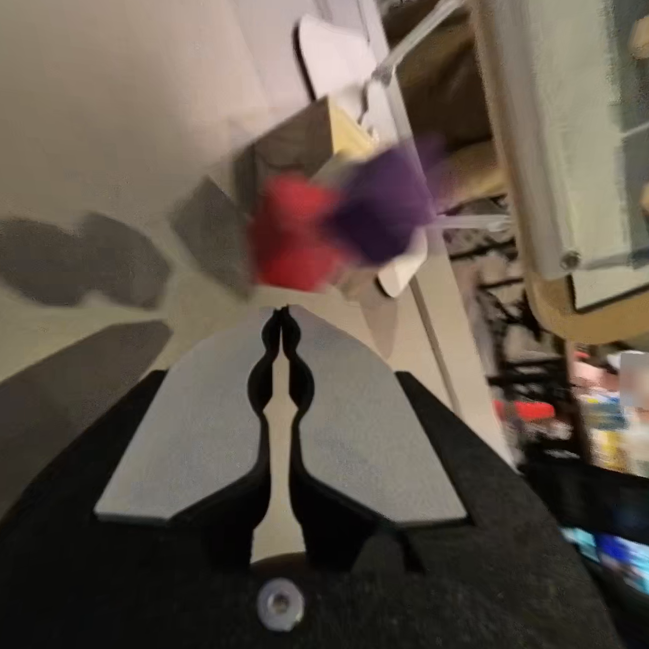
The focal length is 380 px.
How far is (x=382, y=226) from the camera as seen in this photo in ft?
0.32

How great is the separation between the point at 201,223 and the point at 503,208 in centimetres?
232.4

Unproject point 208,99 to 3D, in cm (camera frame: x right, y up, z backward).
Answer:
(-6.0, 11.4, -19.5)

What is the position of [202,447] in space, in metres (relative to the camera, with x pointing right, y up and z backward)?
(-0.024, -0.024, -0.072)

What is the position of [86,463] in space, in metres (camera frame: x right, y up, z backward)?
(-0.044, -0.026, -0.066)

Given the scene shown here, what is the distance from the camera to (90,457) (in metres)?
0.07

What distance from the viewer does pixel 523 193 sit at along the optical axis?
25.4cm

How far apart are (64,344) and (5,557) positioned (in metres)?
0.08

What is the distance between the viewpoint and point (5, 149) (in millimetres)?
111

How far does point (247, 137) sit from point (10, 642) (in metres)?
0.23

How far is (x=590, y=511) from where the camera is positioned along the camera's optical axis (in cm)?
251.1

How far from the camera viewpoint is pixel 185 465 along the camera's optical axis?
68 millimetres

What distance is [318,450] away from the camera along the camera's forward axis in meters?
0.07

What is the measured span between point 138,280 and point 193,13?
14.9 centimetres

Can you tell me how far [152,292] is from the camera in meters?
0.15

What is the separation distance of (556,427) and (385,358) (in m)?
4.16

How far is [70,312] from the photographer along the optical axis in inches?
4.72
